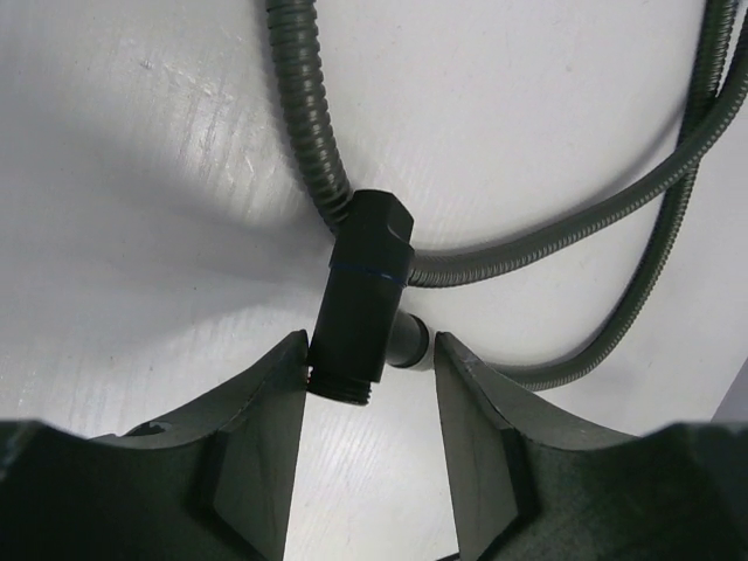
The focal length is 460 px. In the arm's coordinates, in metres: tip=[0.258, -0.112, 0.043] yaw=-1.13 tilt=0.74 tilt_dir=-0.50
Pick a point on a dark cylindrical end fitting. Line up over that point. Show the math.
Dark cylindrical end fitting: pixel (372, 254)
Spot straight below the gripper: (371, 340)
Gap right in the picture ≈ 0.002 m
Gap up in the picture ≈ 0.029 m
Picture right, in the arm's axes = (cos(yaw), sin(yaw)) = (cos(-1.13), sin(-1.13)) = (0.427, -0.904)
Picture up, in the arm's axes = (-sin(yaw), cos(yaw)) = (0.904, 0.427)
Move = gap right × picture right + gap up × picture up = 0.002 × (0.427, -0.904) + 0.029 × (0.904, 0.427) = (0.027, 0.011) m
Target = tip + move = (0.258, -0.112) + (0.027, 0.011) = (0.285, -0.101) m
Length of the move = √(0.027² + 0.011²) = 0.029 m
Lined up to begin with (within 0.02 m)? 0.029 ≥ 0.02, so no
